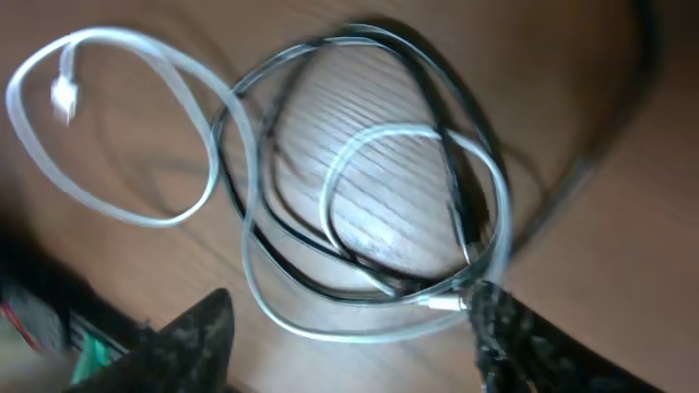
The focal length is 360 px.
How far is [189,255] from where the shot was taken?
0.251 m

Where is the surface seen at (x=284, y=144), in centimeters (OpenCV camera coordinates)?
(-3.3, -2.7, 18.7)

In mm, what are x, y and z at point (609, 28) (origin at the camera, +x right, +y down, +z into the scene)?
(92, -58, 122)

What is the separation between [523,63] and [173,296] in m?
0.281

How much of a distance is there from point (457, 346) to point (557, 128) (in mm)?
128

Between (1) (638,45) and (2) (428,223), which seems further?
(2) (428,223)

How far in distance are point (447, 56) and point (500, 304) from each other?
0.329ft

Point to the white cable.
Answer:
(358, 337)

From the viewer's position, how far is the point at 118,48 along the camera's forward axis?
20.3 centimetres

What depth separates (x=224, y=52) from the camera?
17.9 cm

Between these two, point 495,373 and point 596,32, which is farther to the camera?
point 596,32

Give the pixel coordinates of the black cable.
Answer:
(381, 32)

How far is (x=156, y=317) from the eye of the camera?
0.298 meters

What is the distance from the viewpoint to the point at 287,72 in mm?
171

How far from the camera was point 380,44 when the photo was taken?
15.0 cm

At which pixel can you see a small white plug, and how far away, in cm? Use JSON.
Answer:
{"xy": [63, 97], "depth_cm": 23.5}

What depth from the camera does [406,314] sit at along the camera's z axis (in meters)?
0.202

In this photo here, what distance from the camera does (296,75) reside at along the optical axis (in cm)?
17.0

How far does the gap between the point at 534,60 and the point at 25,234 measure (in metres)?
0.423

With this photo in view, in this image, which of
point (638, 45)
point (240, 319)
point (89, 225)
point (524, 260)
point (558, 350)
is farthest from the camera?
point (89, 225)
